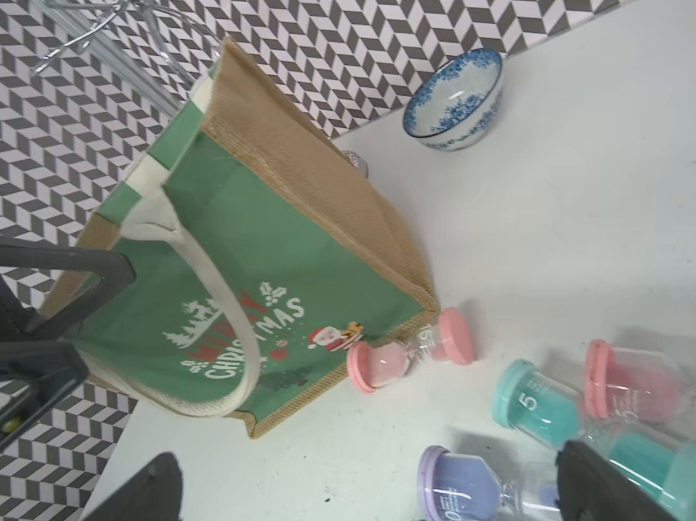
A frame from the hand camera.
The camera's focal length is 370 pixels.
The canvas bag at (276,259), relative to the gripper: left side or right side?
Answer:
Left, I think.
Am I, at my fingertips, closer than 1 meter to the blue-and-white bowl at (460,120)?
Answer:
Yes
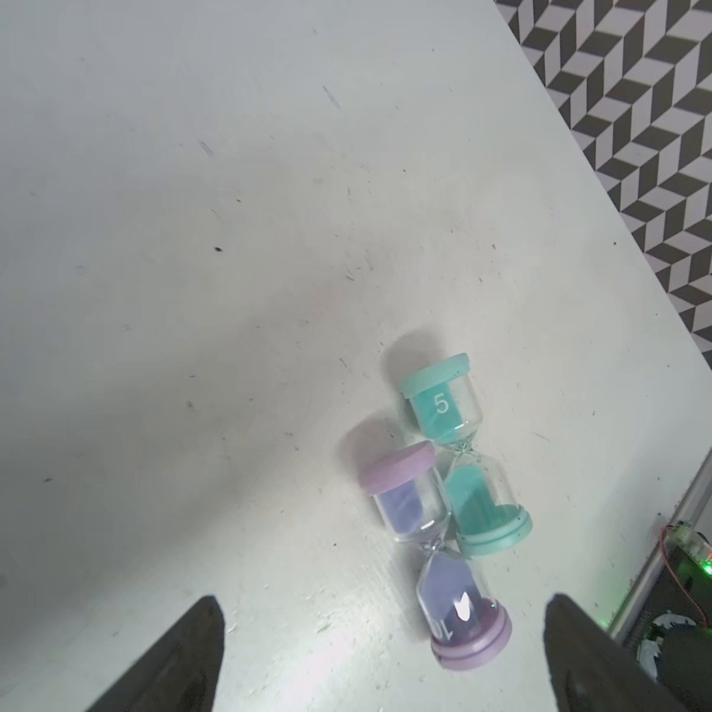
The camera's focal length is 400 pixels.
The lilac cap at (412,461), relative to the gripper: left side or right side?
Answer:
Right, I think.
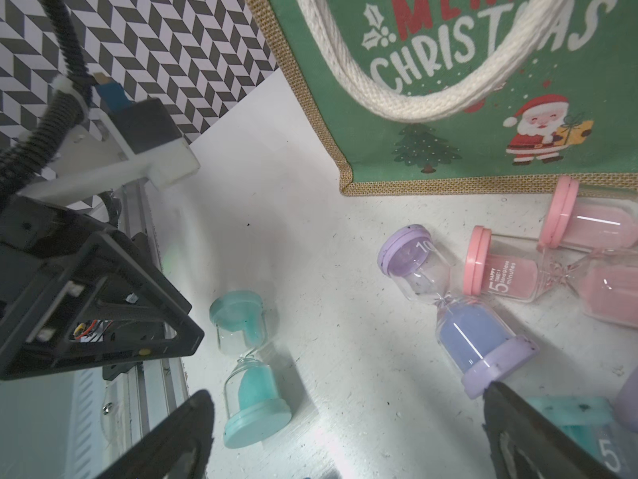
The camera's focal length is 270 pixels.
The canvas bag at (584,108), relative to the gripper: left side or right side?
Answer:
Right, I think.
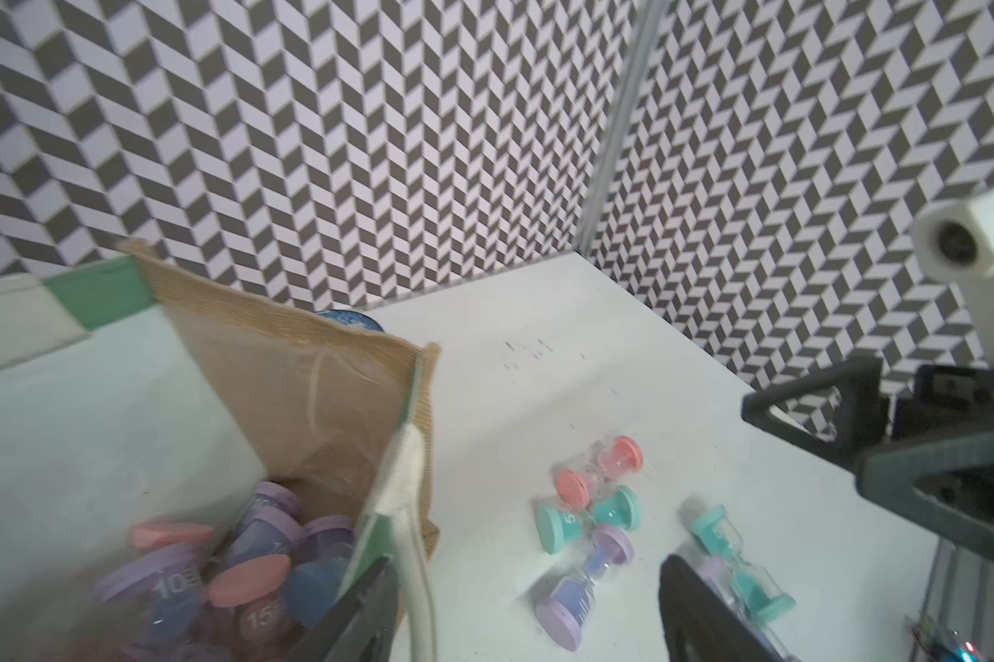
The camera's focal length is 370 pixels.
The lilac cap at (116,584), relative to the gripper: left side or right side?
Answer:
Left, I think.
